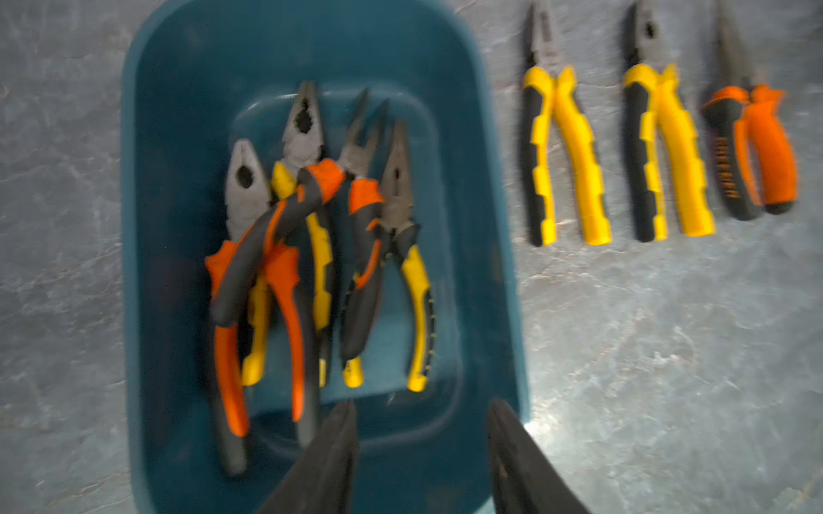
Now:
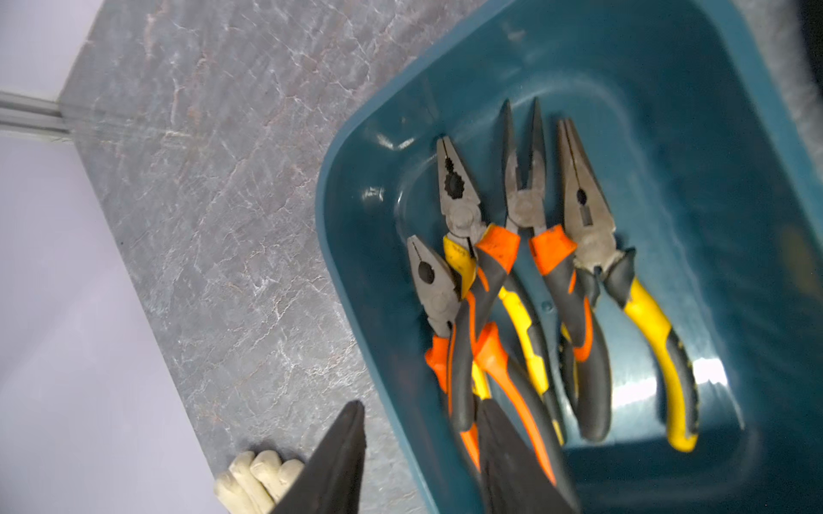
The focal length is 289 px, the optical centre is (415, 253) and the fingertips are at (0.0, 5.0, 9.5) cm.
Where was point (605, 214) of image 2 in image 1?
[408, 192]
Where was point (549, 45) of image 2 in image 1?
[397, 58]
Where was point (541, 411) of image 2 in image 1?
[312, 342]
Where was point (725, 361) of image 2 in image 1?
[454, 326]
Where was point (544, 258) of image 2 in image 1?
[357, 198]
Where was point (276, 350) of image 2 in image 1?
out of view
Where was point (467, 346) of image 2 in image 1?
[258, 239]
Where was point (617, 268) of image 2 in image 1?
[406, 232]
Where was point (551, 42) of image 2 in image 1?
[396, 54]
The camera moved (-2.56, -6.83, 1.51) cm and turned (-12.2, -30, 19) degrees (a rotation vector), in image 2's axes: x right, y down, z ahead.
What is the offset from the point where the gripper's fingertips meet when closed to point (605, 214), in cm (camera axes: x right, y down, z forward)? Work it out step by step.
In image 1: (408, 192)
Lens distortion: small
Corrected for the turn = (408, 192) rotated by (12.2, 30, -19) degrees = (539, 90)
Parallax in y = 90 - 214 = -124 px
Pixels from centre = 90 - 253 = -163 px
Depth = (focal length × move down - pixels from centre × move ahead) / parallax = (289 × (-6.83) - (-163) × 1.51) / (-124) = (-1973.87 - (-246.13)) / (-124) = -1727.74 / (-124) = 13.9 cm
Right of the camera = (x - centre x) × depth / focal length = (605 - 415) × 13.9 / 289 = 9.1 cm
Down from the camera = (y - centre y) × depth / focal length = (214 - 253) × 13.9 / 289 = -1.9 cm
From the fingertips = (right, down, depth) - fingertips = (9.1, -1.9, 13.9) - (0.0, 5.0, 9.5) = (9.1, -6.9, 4.4) cm
Between the fingers? no
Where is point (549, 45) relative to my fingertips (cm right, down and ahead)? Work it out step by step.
In image 1: (397, 58)
Lens distortion: small
Corrected for the turn = (397, 58) rotated by (12.2, 30, -19) degrees = (472, -68)
Parallax in y = -68 - 45 = -113 px
Pixels from centre = -68 - 253 = -321 px
Depth = (focal length × move down - pixels from centre × move ahead) / parallax = (289 × (-6.83) - (-321) × 1.51) / (-113) = (-1973.87 - (-484.71)) / (-113) = -1489.16 / (-113) = 13.2 cm
Right of the camera ≈ 6.1 cm
Down from the camera ≈ -8.9 cm
From the fingertips = (right, down, depth) - fingertips = (6.1, -8.9, 13.2) - (0.0, 5.0, 9.5) = (6.1, -13.9, 3.7) cm
Between the fingers? no
